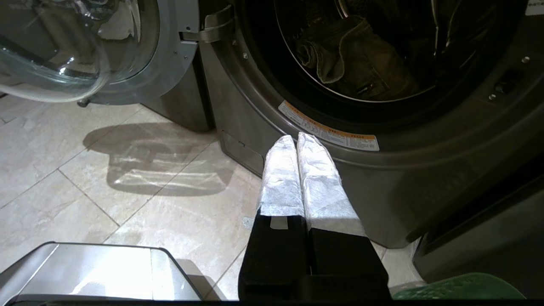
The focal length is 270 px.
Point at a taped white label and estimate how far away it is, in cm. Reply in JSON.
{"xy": [358, 141], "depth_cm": 56.1}
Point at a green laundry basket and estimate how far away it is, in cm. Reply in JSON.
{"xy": [473, 286], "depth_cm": 49.9}
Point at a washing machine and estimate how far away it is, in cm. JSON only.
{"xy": [423, 145], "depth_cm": 48.3}
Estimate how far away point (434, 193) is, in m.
0.525
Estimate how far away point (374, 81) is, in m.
0.617
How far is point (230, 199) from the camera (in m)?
0.839
